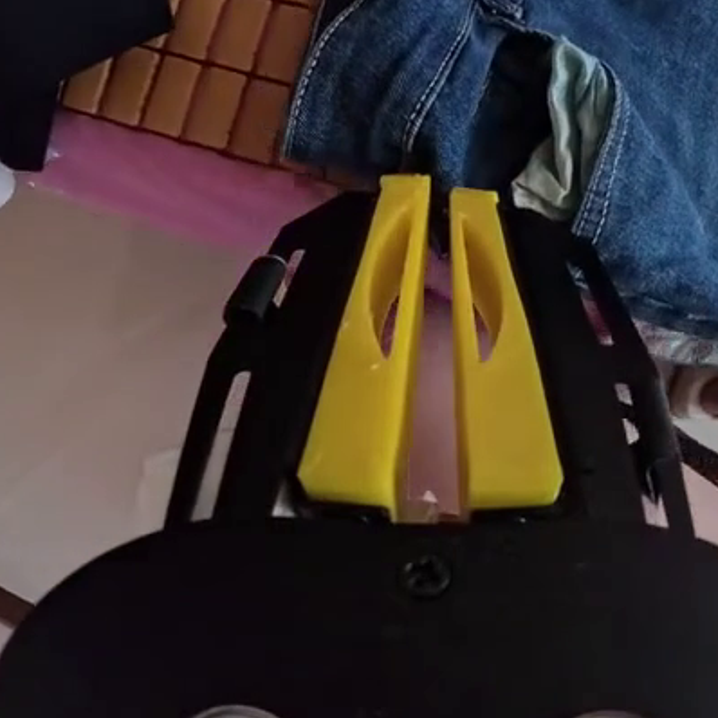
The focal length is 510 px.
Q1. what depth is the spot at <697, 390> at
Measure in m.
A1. 0.84

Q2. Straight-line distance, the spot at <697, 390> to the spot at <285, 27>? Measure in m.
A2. 0.95

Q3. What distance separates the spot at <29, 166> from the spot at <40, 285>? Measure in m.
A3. 0.76

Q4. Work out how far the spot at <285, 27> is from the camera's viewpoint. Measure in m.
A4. 0.22

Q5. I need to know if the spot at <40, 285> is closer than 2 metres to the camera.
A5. Yes.

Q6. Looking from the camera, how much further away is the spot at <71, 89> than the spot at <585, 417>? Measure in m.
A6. 0.15

